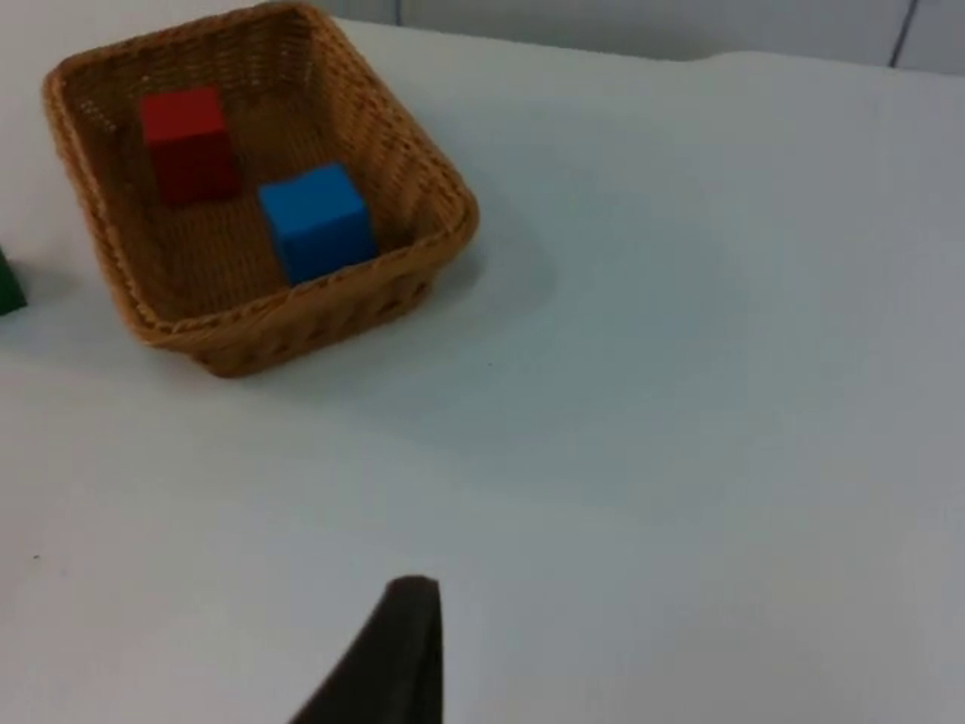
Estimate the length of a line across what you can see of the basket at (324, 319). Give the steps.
Actual size: about 19.6 cm
Opposite edges: (94, 241), (415, 121)
Apparent size = sqrt((415 - 94)^2 + (241 - 121)^2) = 343 px
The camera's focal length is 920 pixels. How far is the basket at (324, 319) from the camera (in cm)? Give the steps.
Depth = focal length * actual size / apparent size = 920 * 19.6 / 343 = 52.6 cm
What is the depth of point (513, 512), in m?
0.454
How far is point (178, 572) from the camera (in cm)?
43.9
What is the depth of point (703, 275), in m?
0.557
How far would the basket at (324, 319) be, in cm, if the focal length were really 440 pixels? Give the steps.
Depth = focal length * actual size / apparent size = 440 * 19.6 / 343 = 25.1 cm
